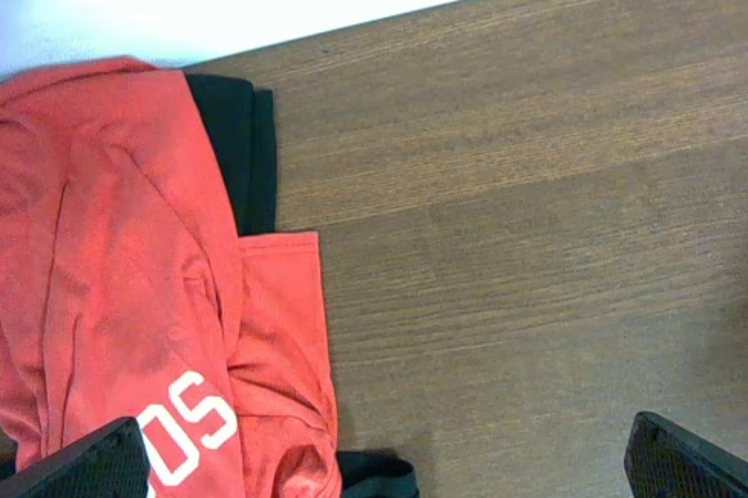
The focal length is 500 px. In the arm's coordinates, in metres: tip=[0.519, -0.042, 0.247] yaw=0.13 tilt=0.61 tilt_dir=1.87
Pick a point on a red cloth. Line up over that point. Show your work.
Red cloth: at (118, 311)
Where the gripper would land: (430, 366)
Error right in the picture ~ -0.211 m
Error up in the picture ~ 0.036 m
Picture right, in the arm's axes = (cos(yaw), sin(yaw)) = (cos(0.13), sin(0.13)) = (0.992, 0.130)
Picture up, in the arm's axes = (-sin(yaw), cos(yaw)) = (-0.130, 0.992)
Move = error right * picture right + error up * picture up = -0.211 * (0.992, 0.130) + 0.036 * (-0.130, 0.992) = (-0.214, 0.008) m
New position = tip + move = (0.519, -0.042) + (-0.214, 0.008) = (0.305, -0.034) m
Length of the move = sqrt((-0.214)**2 + 0.008**2) = 0.214 m
Lined up before moving (within 0.02 m)? 0.214 >= 0.02, so no
